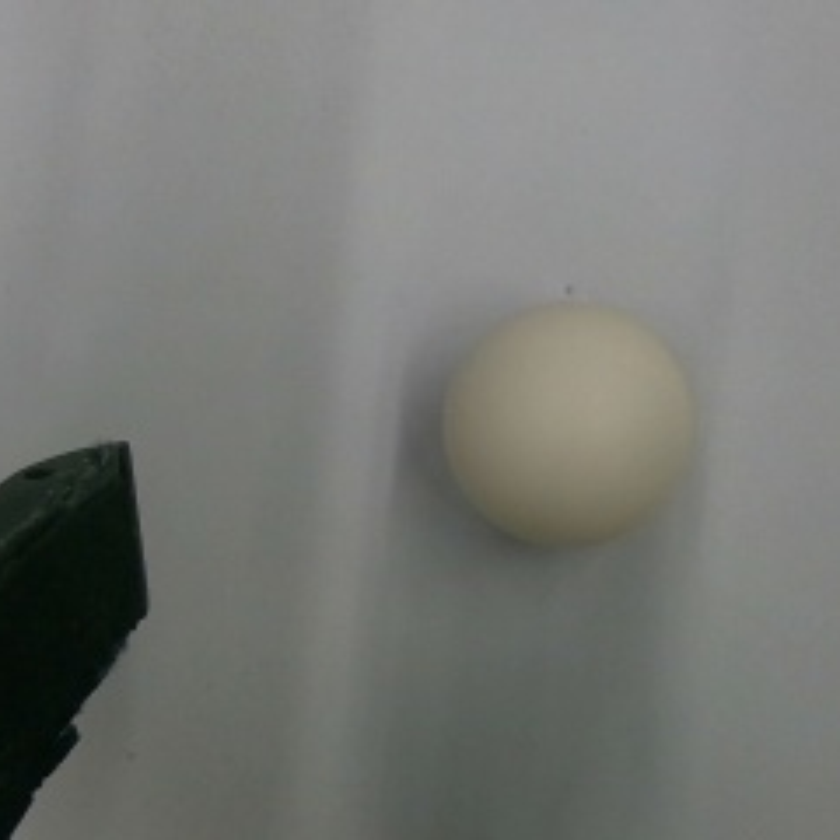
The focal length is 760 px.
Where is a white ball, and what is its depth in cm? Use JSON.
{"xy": [572, 400], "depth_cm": 11.1}
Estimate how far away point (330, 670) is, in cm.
15.3
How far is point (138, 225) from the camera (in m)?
0.159
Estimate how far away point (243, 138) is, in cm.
15.8
